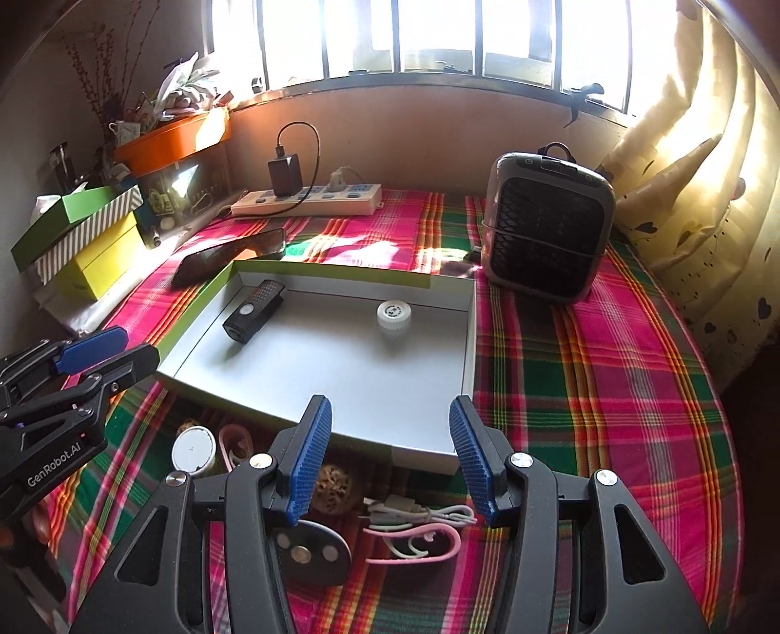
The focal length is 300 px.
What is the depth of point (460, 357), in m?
0.222
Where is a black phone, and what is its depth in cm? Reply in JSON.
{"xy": [199, 267], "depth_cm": 32.3}
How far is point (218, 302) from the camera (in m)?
0.263
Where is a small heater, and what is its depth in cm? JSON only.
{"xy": [551, 210], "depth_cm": 20.7}
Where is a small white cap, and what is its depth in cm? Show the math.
Position in the image: (394, 315)
Edges: (377, 317), (411, 317)
Size in the image = 411 - 377 = 34 px
Actual size ≈ 2.6 cm
Depth = focal length * actual size / size in the image = 300 * 2.6 / 34 = 22.9 cm
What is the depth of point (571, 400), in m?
0.190
